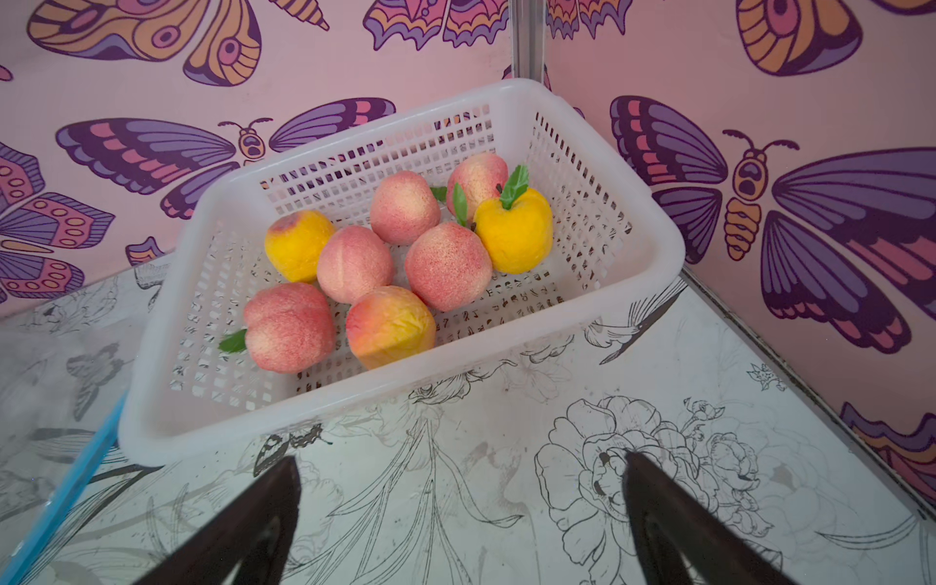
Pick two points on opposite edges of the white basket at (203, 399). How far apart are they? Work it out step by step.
Actual span ≈ 35.6 cm
Edges: (143, 339), (634, 173)
Span in the image = √((634 − 143)² + (339 − 173)²) = 518 px
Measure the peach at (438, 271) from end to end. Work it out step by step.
Actual span ≈ 6.7 cm
Edges: (411, 287), (484, 247)
Span in the image = √((484 − 411)² + (287 − 247)²) = 83 px
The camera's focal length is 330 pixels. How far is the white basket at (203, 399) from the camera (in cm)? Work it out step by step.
Distance from the camera = focal length × actual span / span in the image = 330 × 35.6 / 518 = 22.7 cm
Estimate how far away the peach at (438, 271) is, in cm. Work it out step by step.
Distance from the camera = focal length × actual span / span in the image = 330 × 6.7 / 83 = 26.6 cm
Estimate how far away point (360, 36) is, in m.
0.400
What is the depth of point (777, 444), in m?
0.215
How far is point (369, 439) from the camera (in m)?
0.267
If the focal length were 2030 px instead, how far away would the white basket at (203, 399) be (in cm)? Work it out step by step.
Distance from the camera = focal length × actual span / span in the image = 2030 × 35.6 / 518 = 139.5 cm
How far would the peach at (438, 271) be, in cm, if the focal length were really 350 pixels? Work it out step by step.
Distance from the camera = focal length × actual span / span in the image = 350 × 6.7 / 83 = 28.3 cm
